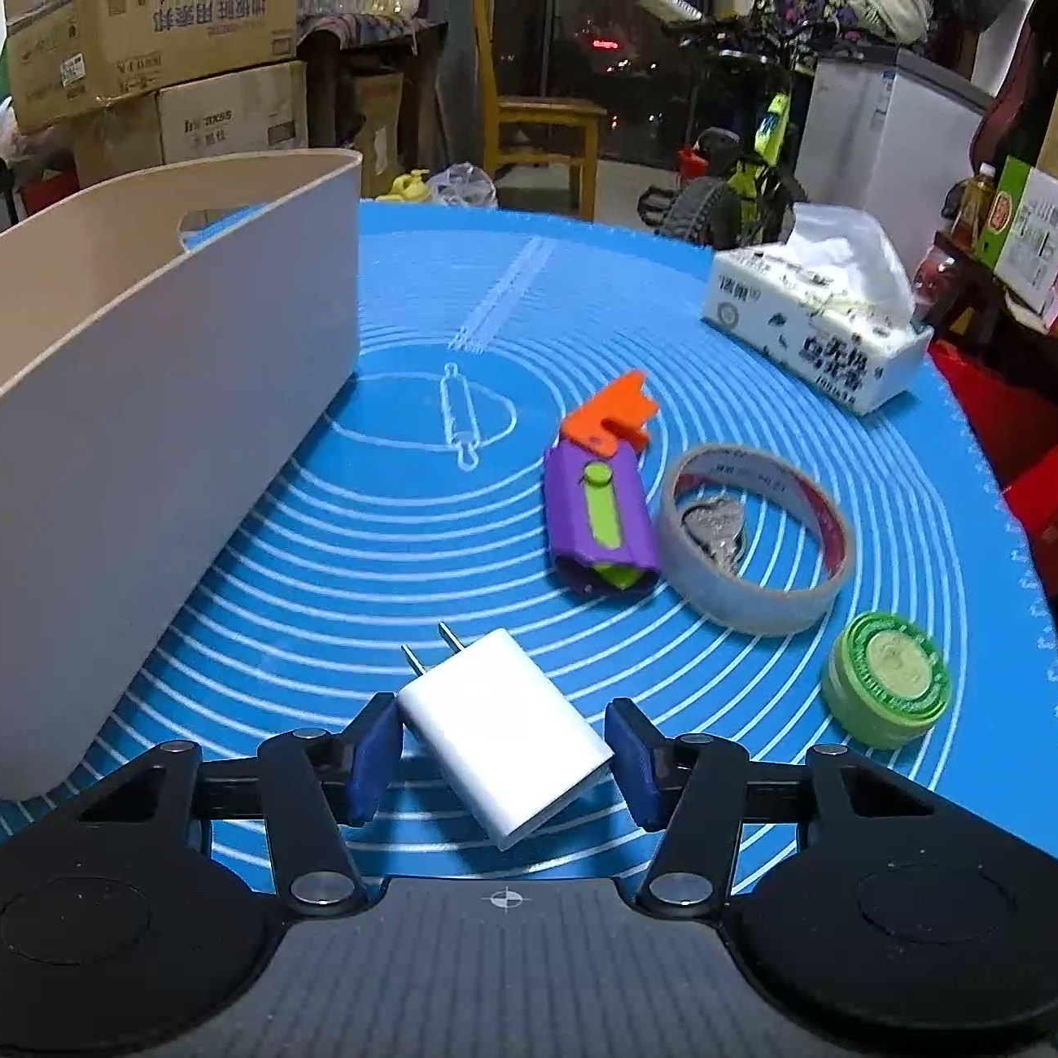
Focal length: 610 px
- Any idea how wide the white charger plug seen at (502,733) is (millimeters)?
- 32 millimeters
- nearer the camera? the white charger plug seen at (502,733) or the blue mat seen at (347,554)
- the white charger plug
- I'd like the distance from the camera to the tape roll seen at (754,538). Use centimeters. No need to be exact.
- 24 centimeters
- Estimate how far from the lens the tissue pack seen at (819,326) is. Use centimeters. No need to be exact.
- 30 centimeters
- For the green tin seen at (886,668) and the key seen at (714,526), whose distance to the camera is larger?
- the key
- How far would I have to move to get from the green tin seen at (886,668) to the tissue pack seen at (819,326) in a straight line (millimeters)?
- 224 millimeters
